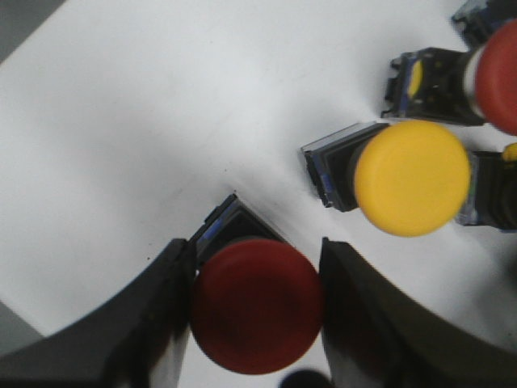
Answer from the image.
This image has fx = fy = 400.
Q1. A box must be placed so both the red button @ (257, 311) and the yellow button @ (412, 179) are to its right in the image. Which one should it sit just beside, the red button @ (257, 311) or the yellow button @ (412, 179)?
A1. The red button

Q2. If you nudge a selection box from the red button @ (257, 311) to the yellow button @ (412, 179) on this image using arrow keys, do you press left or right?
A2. Right

